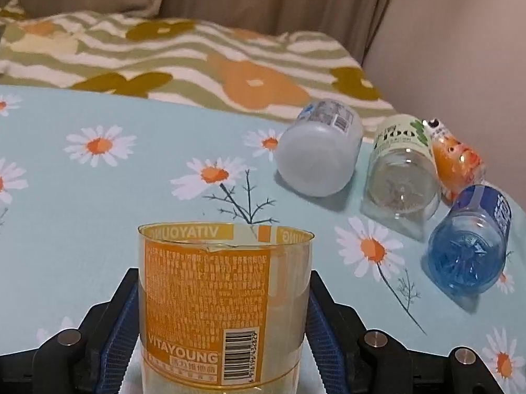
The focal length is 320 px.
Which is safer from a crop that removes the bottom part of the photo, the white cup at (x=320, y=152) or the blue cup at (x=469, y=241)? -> the white cup
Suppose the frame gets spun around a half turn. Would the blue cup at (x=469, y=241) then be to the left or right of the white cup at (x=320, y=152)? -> left
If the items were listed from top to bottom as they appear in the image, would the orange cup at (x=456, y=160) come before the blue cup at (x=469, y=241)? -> yes
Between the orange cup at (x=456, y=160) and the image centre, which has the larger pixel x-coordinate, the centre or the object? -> the object
